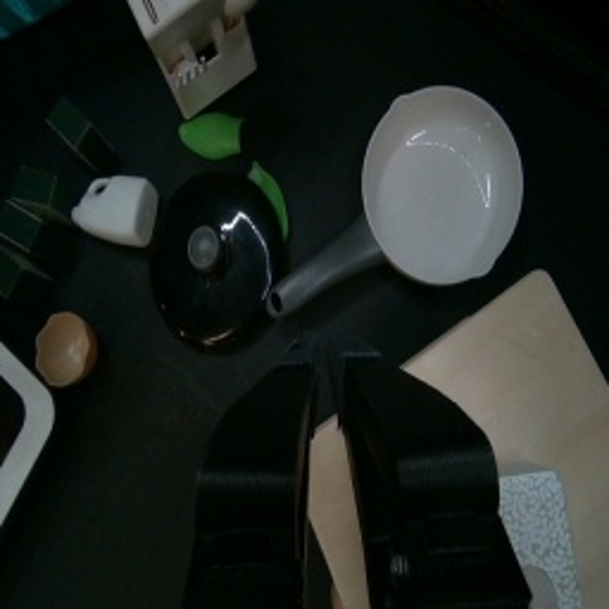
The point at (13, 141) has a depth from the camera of 342 mm.
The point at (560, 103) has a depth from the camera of 304 mm.
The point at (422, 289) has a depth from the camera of 288 mm.
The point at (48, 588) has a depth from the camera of 274 mm.
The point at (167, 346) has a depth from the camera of 298 mm.
